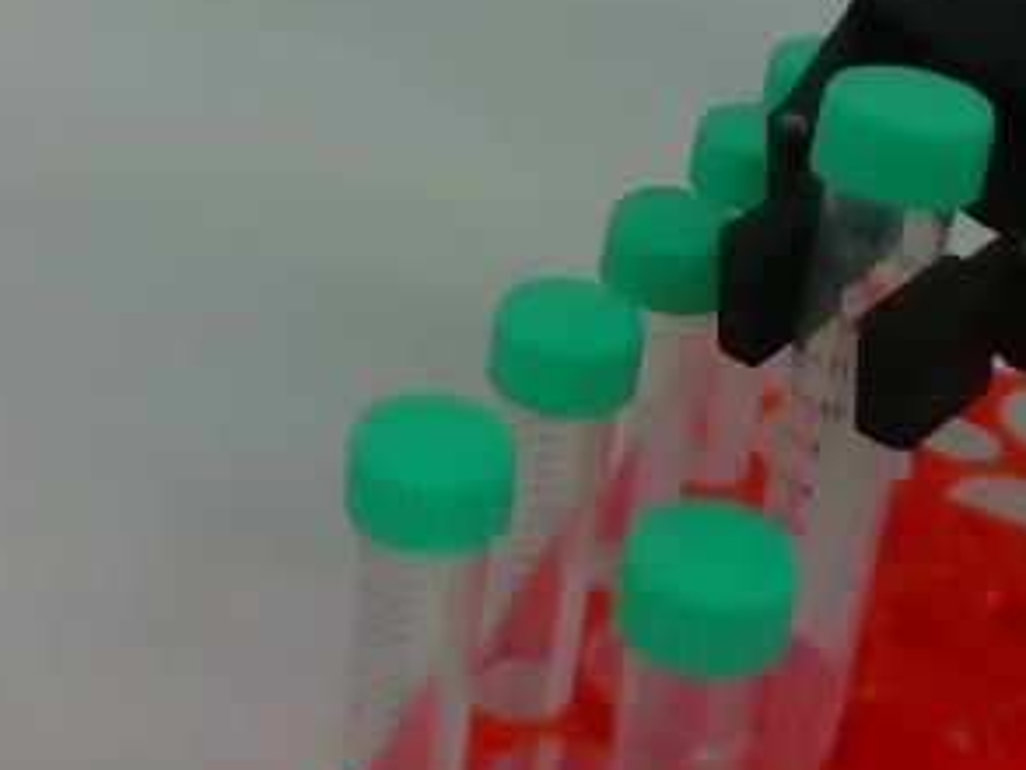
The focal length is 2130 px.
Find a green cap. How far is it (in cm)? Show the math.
Location: (705, 593)
Endpoints: (694, 672), (719, 502)
Apparent span = √((719 - 694)² + (672 - 502)²) = 172 px
Real span ≈ 2.1 cm
Distance from the camera = focal length · real span / apparent span = 2130 · 2.1 / 172 = 26.0 cm
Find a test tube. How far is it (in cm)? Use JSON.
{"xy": [432, 460], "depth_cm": 26.2}
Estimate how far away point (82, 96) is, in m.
0.610
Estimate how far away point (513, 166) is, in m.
0.598
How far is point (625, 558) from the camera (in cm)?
25.0
